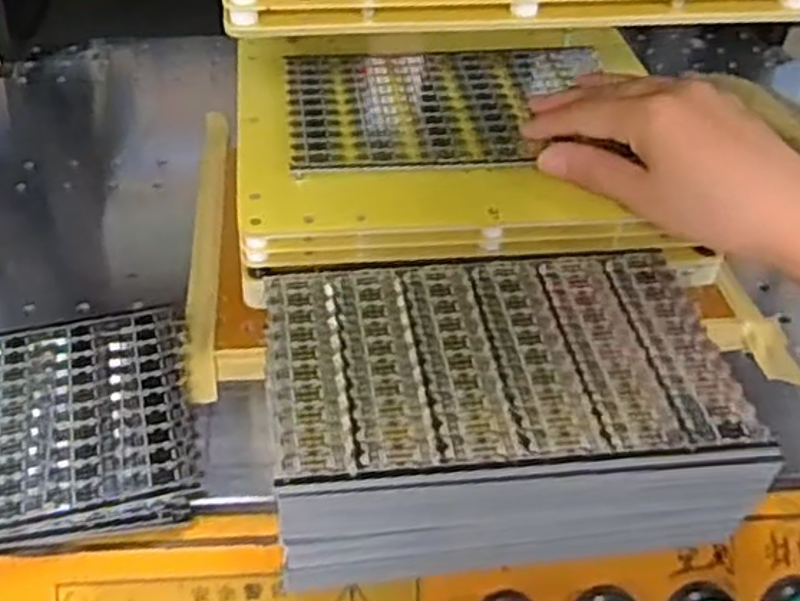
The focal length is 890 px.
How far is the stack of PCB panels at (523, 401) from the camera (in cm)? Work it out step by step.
Opposite edges: (275, 509), (780, 450)
Real span ~ 22.9 cm
Span in pixels = sqrt((780 - 275)**2 + (509 - 450)**2) = 508 px
Depth = focal length * real span / span in pixels = 890 * 22.9 / 508 = 40.1 cm
